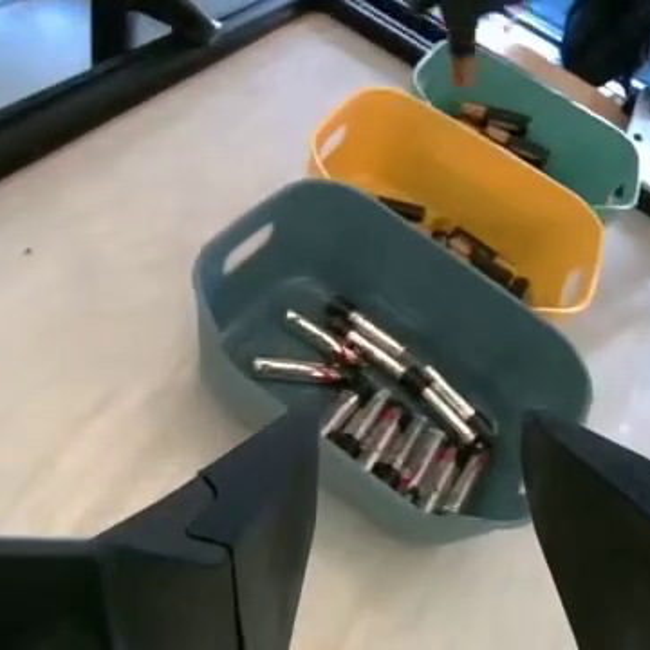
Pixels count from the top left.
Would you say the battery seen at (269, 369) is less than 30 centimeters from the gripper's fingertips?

Yes

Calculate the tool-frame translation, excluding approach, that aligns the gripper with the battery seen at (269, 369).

4.5 centimeters left, 4.6 centimeters down

